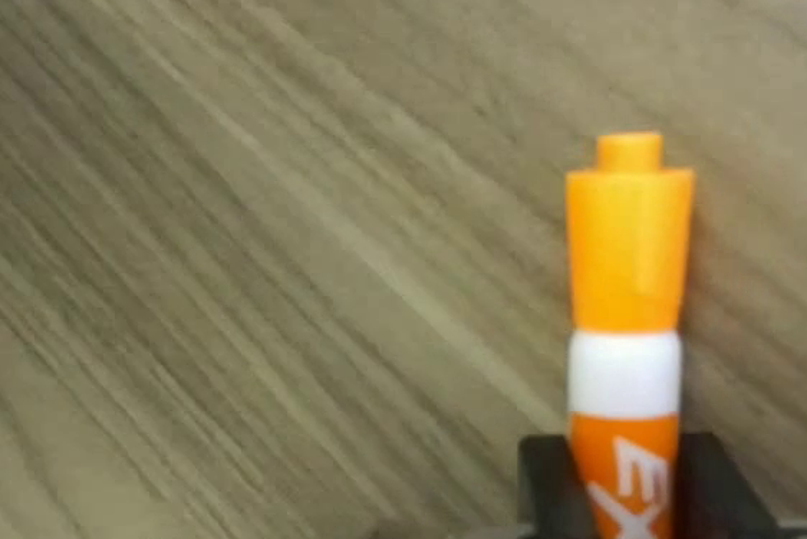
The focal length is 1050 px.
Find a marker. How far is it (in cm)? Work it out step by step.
Pixel: (629, 196)
Edges: (569, 398), (679, 398)
Size in the image = 679 - 569 = 110 px
Real size ~ 1.7 cm
Distance = focal length * real size / size in the image = 1050 * 1.7 / 110 = 16.2 cm
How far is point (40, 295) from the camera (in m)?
0.233
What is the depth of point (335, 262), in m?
0.197
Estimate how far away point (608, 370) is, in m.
0.158
